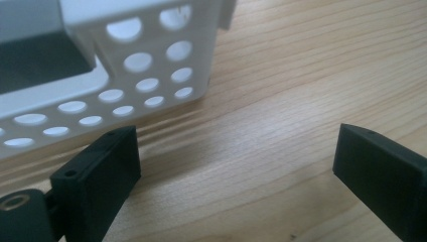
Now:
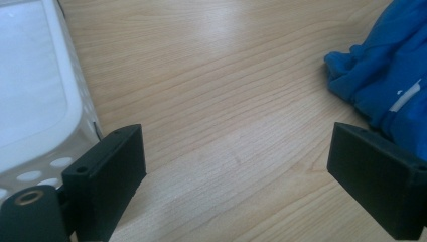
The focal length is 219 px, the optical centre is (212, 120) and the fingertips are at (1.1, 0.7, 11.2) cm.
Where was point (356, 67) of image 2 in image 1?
out of view
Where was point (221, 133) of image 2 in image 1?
[335, 69]
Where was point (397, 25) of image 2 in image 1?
out of view
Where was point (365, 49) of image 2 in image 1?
out of view
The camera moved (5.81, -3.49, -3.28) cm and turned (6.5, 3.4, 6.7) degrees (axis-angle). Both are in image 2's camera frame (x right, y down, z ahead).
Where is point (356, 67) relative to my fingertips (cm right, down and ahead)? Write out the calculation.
Match in image 1: out of view, so can't triangulate
Depth by eye ≈ 17.5 cm
Right of the camera = (x - centre x) * depth / focal length = (356 - 212) * 17.5 / 219 = 11.5 cm
Down from the camera = (y - centre y) * depth / focal length = (67 - 120) * 17.5 / 219 = -4.2 cm
Offset = (right, down, depth) - fingertips = (11.5, -4.2, 17.5) - (1.1, 0.7, 11.2) = (10.4, -4.9, 6.3) cm
Is that point where the fingertips would close? no
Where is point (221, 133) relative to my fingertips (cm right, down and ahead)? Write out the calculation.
Match in image 1: (335, 69)
Lens distortion: small
Without the rotation = (335, 69) rotated by (-6.5, -3.4, -6.7) degrees = (311, 83)
Disparity in x = 311 - 221 = 90 px
Pixels from centre = 311 - 212 = 99 px
Depth = (focal length * move right - pixels from centre * move ahead) / disparity = (219 * 5.81 - 99 * (-3.28)) / 90 = (1272.39 - (-324.72)) / 90 = 1597.11 / 90 = 17.7 cm
Right of the camera = (x - centre x) * depth / focal length = (221 - 212) * 17.7 / 219 = 0.7 cm
Down from the camera = (y - centre y) * depth / focal length = (133 - 120) * 17.7 / 219 = 1.1 cm
Offset = (right, down, depth) - fingertips = (0.7, 1.1, 17.7) - (1.1, 0.7, 11.2) = (-0.4, 0.4, 6.5) cm
Is that point where the fingertips would close? no
